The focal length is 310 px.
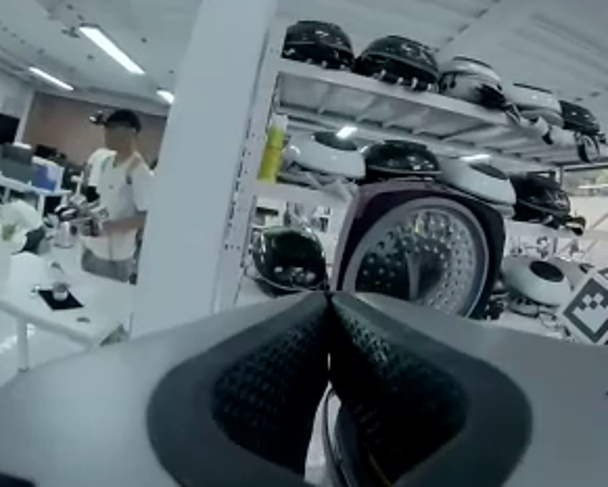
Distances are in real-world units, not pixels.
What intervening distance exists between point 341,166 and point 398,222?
27.25 inches

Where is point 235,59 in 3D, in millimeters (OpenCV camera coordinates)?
(-217, -537, 826)

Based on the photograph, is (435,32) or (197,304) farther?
(435,32)

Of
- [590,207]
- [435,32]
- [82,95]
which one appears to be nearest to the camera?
[435,32]

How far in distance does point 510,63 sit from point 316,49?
8.426 ft

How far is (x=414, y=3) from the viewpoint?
173.4 cm

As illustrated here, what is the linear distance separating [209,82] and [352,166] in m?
0.55

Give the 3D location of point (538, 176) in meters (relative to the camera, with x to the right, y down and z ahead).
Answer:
(1.086, -0.247, 1.242)

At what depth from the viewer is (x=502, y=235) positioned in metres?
0.43

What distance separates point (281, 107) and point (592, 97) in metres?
3.62

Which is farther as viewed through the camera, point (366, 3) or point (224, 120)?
point (366, 3)

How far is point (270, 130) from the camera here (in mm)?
1014

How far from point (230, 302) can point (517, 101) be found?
1379mm

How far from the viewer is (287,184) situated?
1032 millimetres

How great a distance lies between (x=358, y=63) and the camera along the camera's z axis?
3.415 feet

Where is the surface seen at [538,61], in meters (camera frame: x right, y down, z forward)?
(2.178, -1.523, 2.129)

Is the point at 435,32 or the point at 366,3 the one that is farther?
the point at 435,32

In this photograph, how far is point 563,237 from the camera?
1.17 meters

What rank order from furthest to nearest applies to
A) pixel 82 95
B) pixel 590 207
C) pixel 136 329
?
pixel 82 95
pixel 590 207
pixel 136 329

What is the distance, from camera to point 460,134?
149.5 cm

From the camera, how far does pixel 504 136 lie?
1.32 metres

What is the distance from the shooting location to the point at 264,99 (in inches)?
37.77

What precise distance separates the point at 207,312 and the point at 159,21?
10.355 ft
